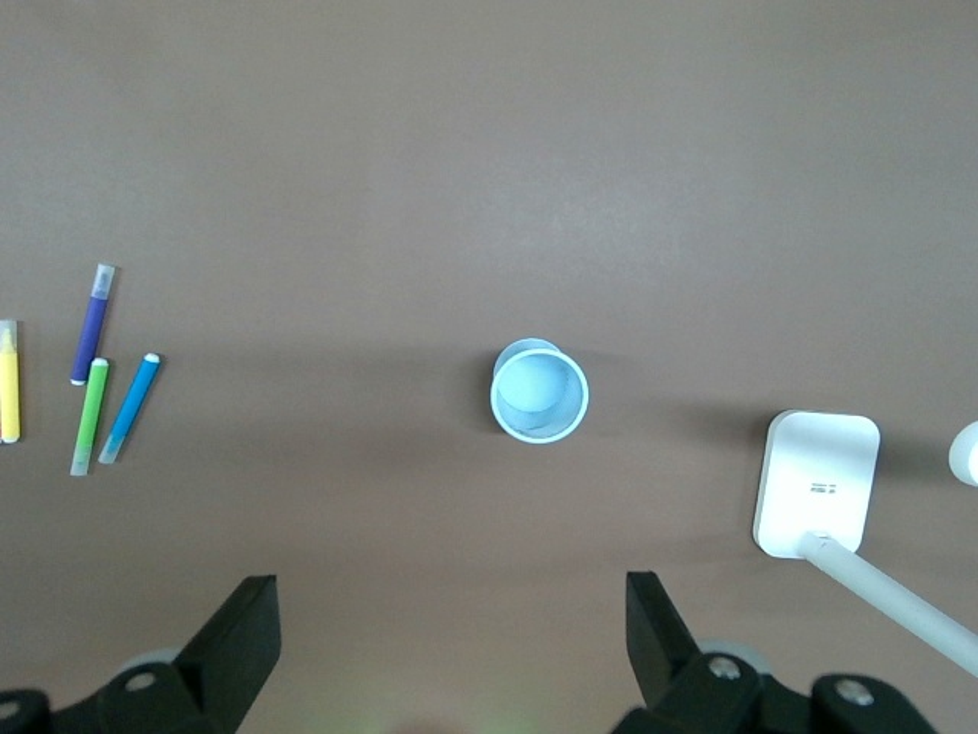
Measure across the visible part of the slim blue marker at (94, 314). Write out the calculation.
True span ~ 12.9 cm
Edges: (78, 384), (107, 265)
Span in the image = sqrt((107 - 78)**2 + (384 - 265)**2) = 122 px
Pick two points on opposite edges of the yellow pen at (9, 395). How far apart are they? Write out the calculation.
True span ~ 13.1 cm
Edges: (9, 320), (9, 442)
Span in the image = 442 - 320 = 122 px
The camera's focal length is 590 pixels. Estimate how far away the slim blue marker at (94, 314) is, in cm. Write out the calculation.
Depth = focal length * true span / span in the image = 590 * 12.9 / 122 = 62.4 cm
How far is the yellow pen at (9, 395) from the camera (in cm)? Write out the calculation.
Depth = focal length * true span / span in the image = 590 * 13.1 / 122 = 63.4 cm
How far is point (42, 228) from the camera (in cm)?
60.5
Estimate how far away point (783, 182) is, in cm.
61.3
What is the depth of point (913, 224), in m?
0.621
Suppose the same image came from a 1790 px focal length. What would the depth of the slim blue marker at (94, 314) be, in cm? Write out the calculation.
Depth = focal length * true span / span in the image = 1790 * 12.9 / 122 = 189.3 cm
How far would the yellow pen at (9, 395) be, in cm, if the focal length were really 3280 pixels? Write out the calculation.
Depth = focal length * true span / span in the image = 3280 * 13.1 / 122 = 352.2 cm
